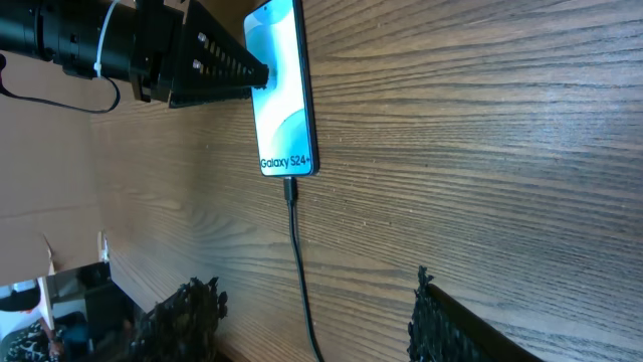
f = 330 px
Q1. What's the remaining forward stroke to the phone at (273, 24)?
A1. about 24.6cm

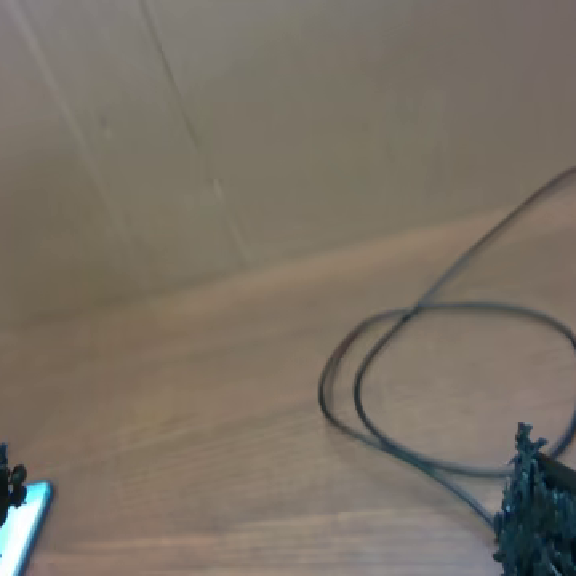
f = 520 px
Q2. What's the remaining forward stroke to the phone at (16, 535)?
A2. about 22.7cm

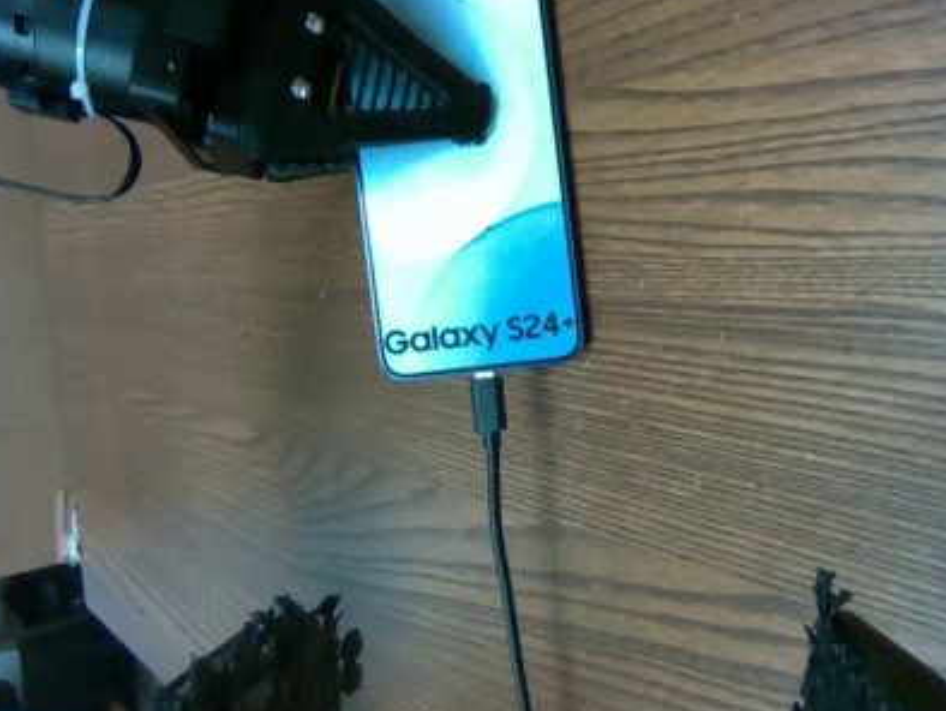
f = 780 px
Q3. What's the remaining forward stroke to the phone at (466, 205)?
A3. about 21.5cm

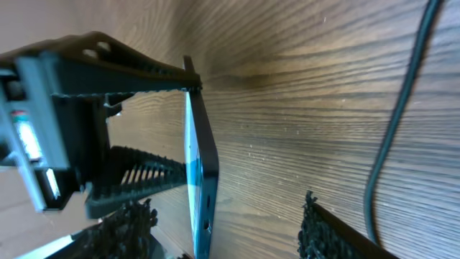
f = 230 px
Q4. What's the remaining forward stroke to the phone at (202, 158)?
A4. about 1.1cm

